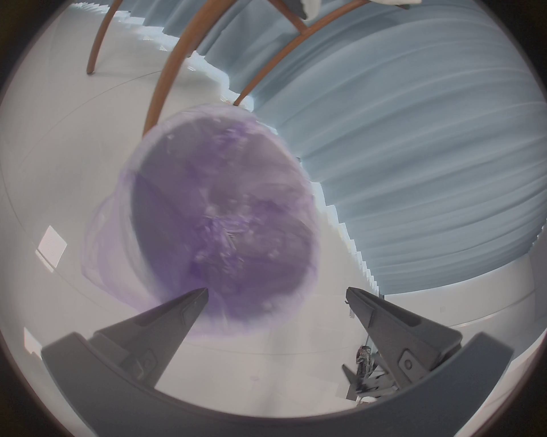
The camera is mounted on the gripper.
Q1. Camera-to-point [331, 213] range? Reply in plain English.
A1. Roughly 913 millimeters.

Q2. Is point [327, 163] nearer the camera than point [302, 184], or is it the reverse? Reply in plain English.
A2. Point [302, 184] is nearer the lens.

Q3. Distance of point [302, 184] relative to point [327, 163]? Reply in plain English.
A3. I'd say 495 millimeters.

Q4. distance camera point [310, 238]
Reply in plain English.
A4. Approximately 212 millimeters.

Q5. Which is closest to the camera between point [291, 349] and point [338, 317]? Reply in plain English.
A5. Looks like point [291, 349].

